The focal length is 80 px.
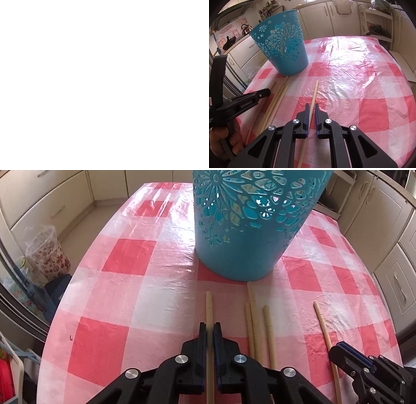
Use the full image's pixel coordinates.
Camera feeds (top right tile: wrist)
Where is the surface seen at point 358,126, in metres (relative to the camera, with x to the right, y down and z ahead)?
(0.065, 0.058, 0.089)

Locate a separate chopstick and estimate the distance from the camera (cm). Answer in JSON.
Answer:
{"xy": [315, 87], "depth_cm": 16.2}

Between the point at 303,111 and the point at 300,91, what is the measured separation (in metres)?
0.070

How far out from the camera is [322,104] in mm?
134

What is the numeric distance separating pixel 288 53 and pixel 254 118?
17.9 centimetres

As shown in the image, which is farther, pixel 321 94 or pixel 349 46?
pixel 349 46

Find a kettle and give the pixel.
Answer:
(246, 29)

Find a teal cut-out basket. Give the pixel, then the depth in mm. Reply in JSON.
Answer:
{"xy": [284, 51], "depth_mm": 156}

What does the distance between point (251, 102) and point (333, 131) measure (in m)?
0.119

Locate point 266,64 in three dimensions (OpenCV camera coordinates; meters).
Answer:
(-0.217, -0.106, 0.321)

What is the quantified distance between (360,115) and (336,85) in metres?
0.074

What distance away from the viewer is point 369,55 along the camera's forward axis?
0.588 ft

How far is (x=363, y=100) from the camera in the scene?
111mm

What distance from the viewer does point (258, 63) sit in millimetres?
1050

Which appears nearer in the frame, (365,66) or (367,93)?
(367,93)

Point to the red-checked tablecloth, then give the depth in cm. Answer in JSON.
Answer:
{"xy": [357, 77], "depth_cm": 14.6}

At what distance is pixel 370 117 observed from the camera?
0.091 metres

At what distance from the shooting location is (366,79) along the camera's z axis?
13.5cm

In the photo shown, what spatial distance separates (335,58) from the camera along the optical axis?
0.210 m

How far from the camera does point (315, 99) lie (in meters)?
0.143

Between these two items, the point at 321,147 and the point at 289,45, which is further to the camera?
the point at 289,45
